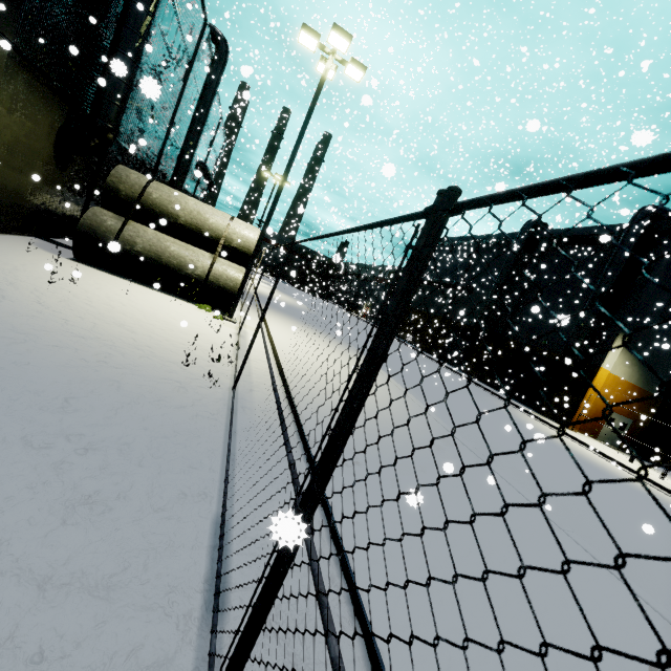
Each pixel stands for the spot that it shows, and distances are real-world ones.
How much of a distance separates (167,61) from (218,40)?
25.2ft

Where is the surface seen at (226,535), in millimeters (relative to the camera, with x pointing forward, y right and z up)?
(3162, -1023, -1882)

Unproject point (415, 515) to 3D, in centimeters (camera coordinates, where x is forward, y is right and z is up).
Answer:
(457, 109, -245)

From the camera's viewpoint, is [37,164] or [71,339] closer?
[71,339]

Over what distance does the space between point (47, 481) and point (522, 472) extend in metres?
10.9

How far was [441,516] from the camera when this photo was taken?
4840 millimetres

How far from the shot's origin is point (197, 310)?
1193 cm

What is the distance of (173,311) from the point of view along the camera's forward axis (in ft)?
34.0

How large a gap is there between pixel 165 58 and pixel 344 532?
79.3 ft

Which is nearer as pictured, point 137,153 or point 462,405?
point 462,405

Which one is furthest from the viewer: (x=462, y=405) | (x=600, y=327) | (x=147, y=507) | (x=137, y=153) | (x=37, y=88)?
(x=600, y=327)

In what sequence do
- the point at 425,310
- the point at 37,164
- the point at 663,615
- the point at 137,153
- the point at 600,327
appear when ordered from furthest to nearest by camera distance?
1. the point at 425,310
2. the point at 600,327
3. the point at 137,153
4. the point at 37,164
5. the point at 663,615

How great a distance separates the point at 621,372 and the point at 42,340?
32.5 m

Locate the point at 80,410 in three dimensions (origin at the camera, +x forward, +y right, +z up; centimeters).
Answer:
(402, -306, -90)

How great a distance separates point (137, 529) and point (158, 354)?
4402 mm

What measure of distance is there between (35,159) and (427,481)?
15520 mm

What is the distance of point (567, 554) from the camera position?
211 inches

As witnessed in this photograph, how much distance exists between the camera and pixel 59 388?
426 centimetres

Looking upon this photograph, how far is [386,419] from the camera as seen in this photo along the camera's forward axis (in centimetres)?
823

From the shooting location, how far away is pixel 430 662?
261 centimetres

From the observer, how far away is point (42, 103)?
10727mm

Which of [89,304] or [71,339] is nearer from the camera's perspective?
[71,339]

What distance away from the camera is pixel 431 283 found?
4566cm
